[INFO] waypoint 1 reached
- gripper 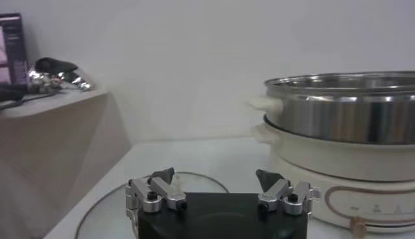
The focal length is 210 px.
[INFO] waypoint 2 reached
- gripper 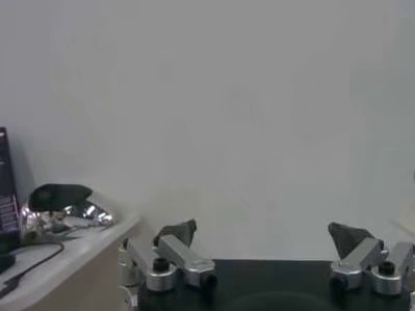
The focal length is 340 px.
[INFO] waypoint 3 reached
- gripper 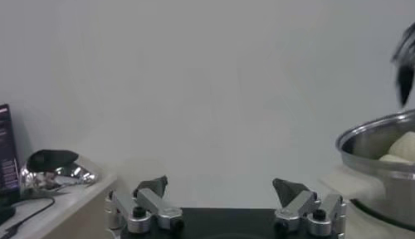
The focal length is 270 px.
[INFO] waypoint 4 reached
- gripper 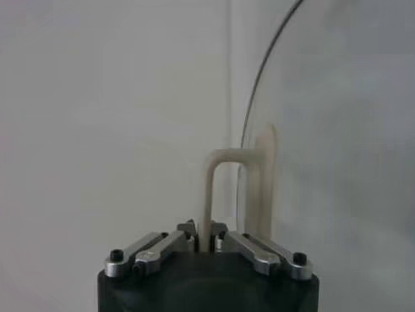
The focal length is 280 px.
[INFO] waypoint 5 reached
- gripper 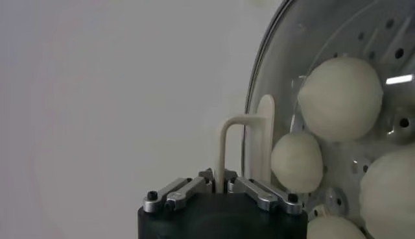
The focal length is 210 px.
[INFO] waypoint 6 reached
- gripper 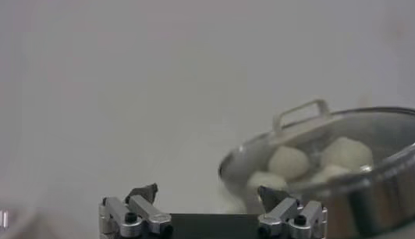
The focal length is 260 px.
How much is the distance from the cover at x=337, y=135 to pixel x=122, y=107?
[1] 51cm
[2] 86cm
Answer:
1
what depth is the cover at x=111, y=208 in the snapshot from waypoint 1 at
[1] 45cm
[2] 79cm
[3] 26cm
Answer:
1
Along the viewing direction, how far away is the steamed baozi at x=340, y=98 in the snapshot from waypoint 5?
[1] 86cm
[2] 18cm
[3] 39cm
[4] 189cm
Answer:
2
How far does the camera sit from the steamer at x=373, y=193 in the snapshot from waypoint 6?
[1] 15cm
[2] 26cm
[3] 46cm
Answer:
2
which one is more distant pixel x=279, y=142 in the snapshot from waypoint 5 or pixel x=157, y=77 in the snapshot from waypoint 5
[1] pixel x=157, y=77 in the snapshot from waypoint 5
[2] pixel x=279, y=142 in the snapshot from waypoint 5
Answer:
1
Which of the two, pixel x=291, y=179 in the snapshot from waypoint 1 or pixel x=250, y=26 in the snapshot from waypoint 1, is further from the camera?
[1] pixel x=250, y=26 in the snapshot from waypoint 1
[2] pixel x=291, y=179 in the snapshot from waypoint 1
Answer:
1
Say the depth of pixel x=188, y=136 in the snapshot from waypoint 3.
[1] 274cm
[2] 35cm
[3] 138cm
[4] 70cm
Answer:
4
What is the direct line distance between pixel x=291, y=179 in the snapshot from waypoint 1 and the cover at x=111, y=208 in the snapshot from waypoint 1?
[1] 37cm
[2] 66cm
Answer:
1
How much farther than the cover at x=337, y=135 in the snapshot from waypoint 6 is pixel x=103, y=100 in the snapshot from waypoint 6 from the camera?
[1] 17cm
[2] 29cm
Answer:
1
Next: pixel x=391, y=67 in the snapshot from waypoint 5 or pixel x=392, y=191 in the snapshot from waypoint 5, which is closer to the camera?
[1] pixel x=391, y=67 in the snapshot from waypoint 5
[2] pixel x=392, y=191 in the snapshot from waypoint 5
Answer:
2
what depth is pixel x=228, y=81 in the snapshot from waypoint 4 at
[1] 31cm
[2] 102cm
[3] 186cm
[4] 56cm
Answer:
4
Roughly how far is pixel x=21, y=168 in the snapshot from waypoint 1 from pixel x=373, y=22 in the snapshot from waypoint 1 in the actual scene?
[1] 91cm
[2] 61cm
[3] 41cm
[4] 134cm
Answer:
4
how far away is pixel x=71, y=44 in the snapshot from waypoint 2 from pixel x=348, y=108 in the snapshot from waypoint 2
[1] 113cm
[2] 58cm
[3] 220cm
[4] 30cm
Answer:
2
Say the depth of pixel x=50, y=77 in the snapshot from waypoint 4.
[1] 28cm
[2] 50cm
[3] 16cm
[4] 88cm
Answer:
2
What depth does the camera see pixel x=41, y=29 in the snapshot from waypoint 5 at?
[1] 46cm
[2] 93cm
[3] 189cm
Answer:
1
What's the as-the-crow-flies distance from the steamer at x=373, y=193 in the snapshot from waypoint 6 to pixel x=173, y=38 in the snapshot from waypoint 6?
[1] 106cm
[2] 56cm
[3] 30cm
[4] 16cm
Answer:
2
